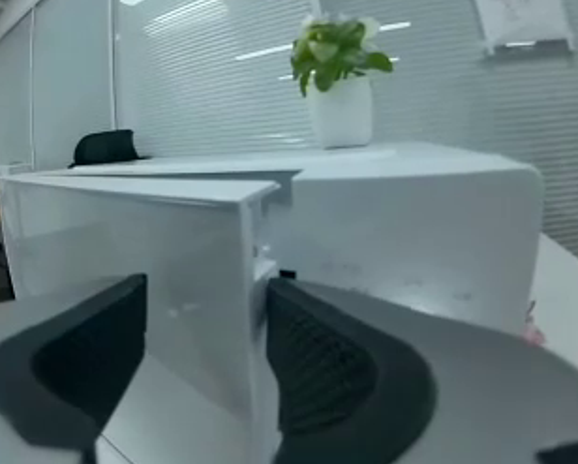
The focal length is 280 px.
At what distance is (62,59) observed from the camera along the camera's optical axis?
1.188 metres

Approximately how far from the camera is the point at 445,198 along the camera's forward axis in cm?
9.9

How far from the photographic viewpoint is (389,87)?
843 millimetres

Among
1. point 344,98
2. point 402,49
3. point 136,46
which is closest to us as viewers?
point 344,98

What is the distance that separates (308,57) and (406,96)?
0.733 m

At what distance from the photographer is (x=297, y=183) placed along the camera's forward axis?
0.114 meters

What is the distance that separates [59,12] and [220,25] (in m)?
1.445

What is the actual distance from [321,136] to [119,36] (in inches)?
57.54

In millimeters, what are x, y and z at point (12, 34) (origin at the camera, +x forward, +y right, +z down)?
(1298, -2461, -1638)

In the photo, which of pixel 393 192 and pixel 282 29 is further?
pixel 282 29

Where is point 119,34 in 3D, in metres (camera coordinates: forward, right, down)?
(1.025, -0.851, -0.993)

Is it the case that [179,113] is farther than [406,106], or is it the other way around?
[179,113]

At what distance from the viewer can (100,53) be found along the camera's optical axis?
1092 millimetres

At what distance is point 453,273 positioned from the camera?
107 millimetres

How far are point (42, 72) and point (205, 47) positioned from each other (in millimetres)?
1519

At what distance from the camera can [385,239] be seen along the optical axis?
11.0cm

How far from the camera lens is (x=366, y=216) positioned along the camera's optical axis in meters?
0.110

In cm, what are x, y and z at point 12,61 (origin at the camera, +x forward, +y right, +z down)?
(137.9, -241.7, -136.5)

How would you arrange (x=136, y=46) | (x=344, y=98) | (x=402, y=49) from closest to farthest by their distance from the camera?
1. (x=344, y=98)
2. (x=402, y=49)
3. (x=136, y=46)

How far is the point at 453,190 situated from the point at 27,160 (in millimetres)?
2628

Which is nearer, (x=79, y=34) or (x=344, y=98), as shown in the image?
(x=344, y=98)

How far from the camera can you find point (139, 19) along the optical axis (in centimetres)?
97.0
